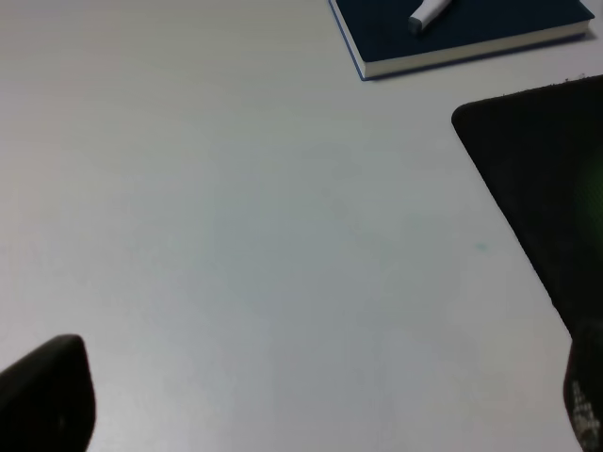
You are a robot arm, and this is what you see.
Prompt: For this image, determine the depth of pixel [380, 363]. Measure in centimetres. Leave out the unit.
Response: 36.8

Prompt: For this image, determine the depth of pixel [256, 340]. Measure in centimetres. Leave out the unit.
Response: 37.8

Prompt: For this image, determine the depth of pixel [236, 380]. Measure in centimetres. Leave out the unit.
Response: 36.4

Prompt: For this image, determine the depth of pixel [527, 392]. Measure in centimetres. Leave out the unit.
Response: 35.6

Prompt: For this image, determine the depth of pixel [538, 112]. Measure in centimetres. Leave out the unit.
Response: 47.3

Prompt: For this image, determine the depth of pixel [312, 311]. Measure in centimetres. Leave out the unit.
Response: 38.8

